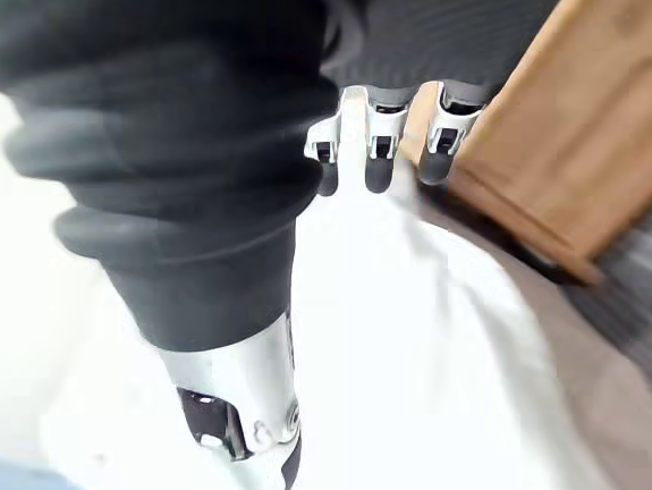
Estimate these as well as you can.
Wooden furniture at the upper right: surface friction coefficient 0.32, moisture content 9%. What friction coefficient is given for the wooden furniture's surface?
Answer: 0.32
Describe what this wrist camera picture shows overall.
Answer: A black and silver robot hand reaches in from the top and left, with its digits over a bright white surface. A brown wooden piece of furniture stands at the upper right, with a dark grey area beside it. Parts of the picture are blurred and overexposed.
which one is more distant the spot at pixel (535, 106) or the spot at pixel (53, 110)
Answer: My answer is the spot at pixel (535, 106).
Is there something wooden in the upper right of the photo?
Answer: Yes, a brown wooden piece of furniture is there.
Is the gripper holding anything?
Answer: No, it doesn't appear to be holding anything.
